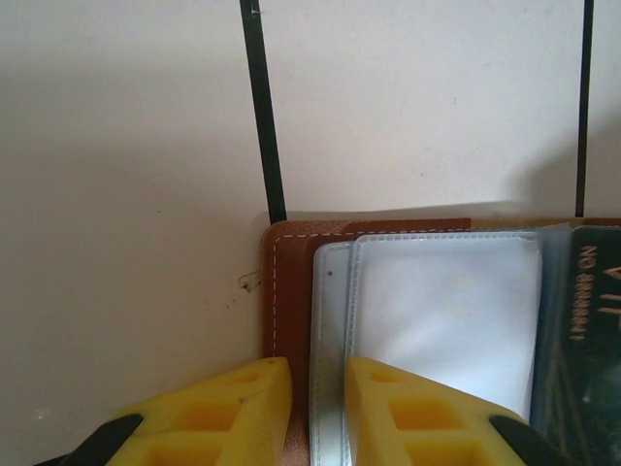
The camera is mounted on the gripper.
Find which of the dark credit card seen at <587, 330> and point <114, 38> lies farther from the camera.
dark credit card seen at <587, 330>
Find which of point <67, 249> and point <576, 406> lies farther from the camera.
point <576, 406>
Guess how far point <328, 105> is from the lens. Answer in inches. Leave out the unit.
3.4
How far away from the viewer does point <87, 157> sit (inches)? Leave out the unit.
2.8
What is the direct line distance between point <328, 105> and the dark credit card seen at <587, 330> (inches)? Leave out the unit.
3.5
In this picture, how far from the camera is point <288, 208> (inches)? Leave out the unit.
3.4
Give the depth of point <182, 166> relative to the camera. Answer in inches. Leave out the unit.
3.0
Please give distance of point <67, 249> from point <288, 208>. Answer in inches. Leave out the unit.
1.8
